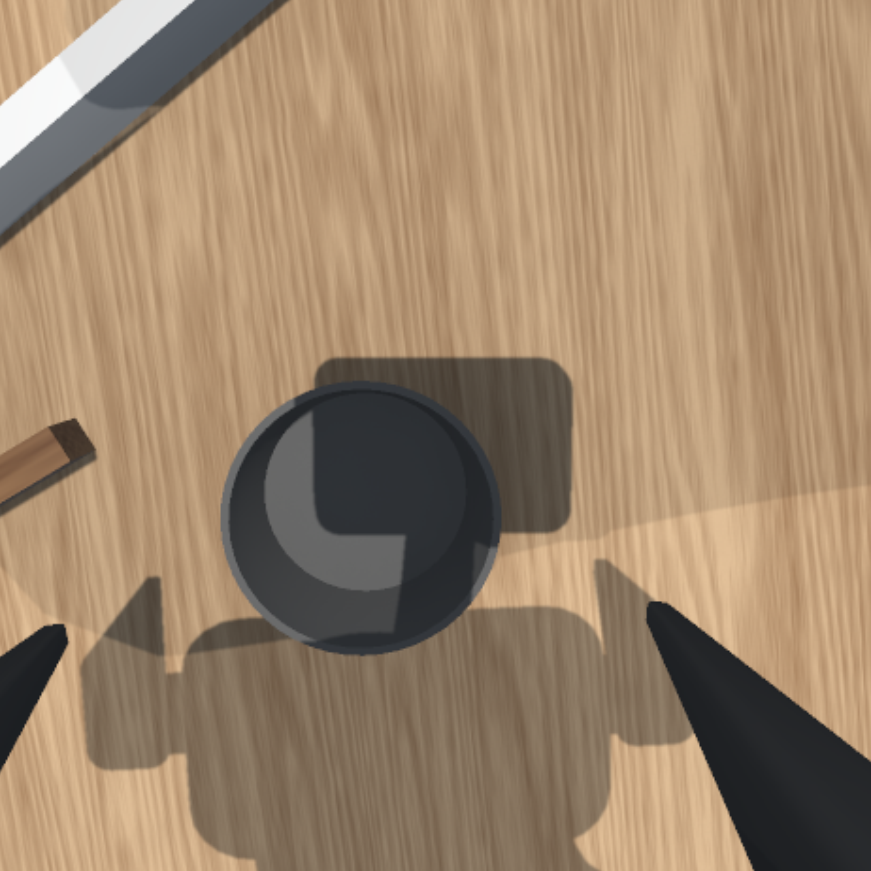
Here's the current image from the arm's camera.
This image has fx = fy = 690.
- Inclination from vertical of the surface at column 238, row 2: 0°
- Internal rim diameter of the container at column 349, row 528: 5.5cm
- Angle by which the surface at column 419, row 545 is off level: 0°
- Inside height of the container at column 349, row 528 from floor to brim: 2.3cm
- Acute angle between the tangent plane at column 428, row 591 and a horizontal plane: 81°
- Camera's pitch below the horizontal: 80°
